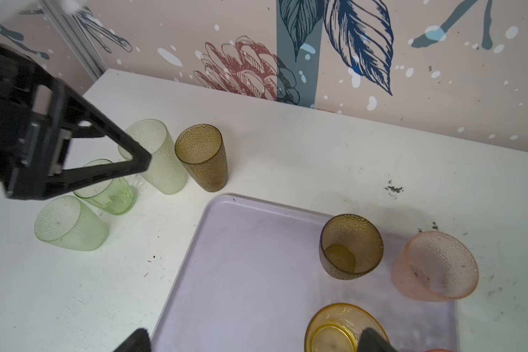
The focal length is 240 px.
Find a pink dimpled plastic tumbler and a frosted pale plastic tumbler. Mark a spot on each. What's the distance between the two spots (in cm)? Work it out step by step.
Pink dimpled plastic tumbler: at (436, 274), depth ≈ 32.0 cm
Frosted pale plastic tumbler: at (65, 221), depth ≈ 40.3 cm
Gap across the image ≈ 56.7 cm
Depth gap = 40.3 - 32.0 = 8.3 cm
Total distance = √(gap across the image² + depth gap²) = √(56.7² + 8.3²) = 57.3 cm
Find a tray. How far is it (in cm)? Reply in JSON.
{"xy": [252, 287], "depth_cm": 35.8}
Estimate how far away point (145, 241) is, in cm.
41.6
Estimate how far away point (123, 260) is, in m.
0.40
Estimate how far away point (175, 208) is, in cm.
43.9
